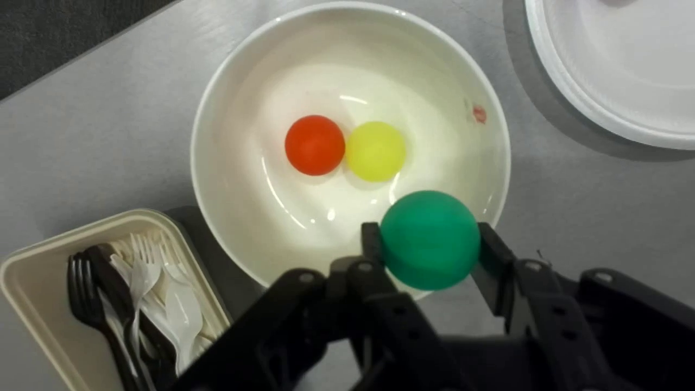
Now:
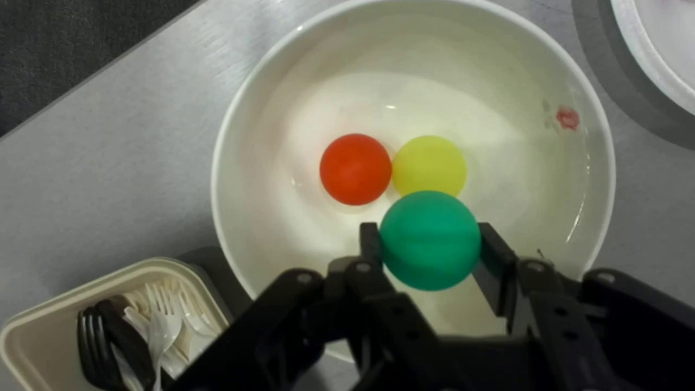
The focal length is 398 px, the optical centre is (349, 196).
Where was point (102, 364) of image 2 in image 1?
[88, 303]
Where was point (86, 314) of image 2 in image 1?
[75, 258]
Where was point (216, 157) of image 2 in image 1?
[196, 124]
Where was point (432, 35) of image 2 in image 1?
[378, 38]
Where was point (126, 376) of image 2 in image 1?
[108, 315]
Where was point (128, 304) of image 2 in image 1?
[114, 252]
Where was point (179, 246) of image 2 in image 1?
[162, 204]
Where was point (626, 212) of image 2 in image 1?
[542, 199]
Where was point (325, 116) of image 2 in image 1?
[293, 98]
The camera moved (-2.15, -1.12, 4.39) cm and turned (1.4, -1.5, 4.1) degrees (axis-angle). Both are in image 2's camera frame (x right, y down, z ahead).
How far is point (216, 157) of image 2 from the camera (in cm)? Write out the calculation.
In image 1: (196, 124)
Lens distortion: small
With the camera's turn undone = (196, 124) rotated by (-1.4, 1.5, -4.1) degrees = (204, 145)
Parallax in x = 204 - 216 = -12 px
Pixels from centre = 204 - 349 = -145 px
Depth = (focal length · move right - pixels from centre · move ahead) / parallax = (398 · (-2.15) - (-145) · 4.39) / (-12) = (-855.7 - (-636.55)) / (-12) = -219.15 / (-12) = 18.3 cm
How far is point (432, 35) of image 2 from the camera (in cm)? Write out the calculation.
In image 1: (378, 38)
Lens distortion: small
With the camera's turn undone = (378, 38) rotated by (-1.4, 1.5, -4.1) degrees = (377, 47)
Parallax in x = 377 - 432 = -55 px
Pixels from centre = 377 - 349 = 28 px
Depth = (focal length · move right - pixels from centre · move ahead) / parallax = (398 · (-2.15) - 28 · 4.39) / (-55) = (-855.7 - 122.92) / (-55) = -978.62 / (-55) = 17.8 cm
